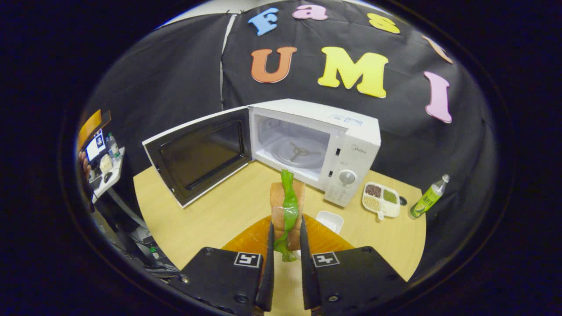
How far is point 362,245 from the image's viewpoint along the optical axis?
266mm

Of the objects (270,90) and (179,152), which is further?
(270,90)

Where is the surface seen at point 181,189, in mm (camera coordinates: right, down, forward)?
(-289, 95, 319)

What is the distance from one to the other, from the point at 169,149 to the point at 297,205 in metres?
0.318

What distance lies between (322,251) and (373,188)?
20.17 inches

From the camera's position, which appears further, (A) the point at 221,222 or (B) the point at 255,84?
(B) the point at 255,84

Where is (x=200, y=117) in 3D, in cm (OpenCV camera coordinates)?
(-62.6, -37.2, 89.0)

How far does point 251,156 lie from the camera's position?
571 mm

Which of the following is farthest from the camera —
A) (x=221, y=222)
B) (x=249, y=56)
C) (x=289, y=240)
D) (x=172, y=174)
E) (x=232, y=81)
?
(x=232, y=81)

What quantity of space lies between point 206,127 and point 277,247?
361 millimetres

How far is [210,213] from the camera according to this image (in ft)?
1.127

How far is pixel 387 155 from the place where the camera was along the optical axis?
1.897 feet

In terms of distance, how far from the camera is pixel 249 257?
61mm

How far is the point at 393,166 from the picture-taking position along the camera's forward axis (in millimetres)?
577

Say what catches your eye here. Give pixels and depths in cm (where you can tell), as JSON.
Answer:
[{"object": "small white dish", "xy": [329, 220], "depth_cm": 32.4}, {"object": "white microwave", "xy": [351, 145], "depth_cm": 28.5}, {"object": "wooden table", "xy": [197, 219], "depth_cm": 31.6}, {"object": "green bottle", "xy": [428, 197]}]

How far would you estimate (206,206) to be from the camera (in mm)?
363

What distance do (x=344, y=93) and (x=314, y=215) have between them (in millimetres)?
621

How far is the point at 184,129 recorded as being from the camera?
269 mm
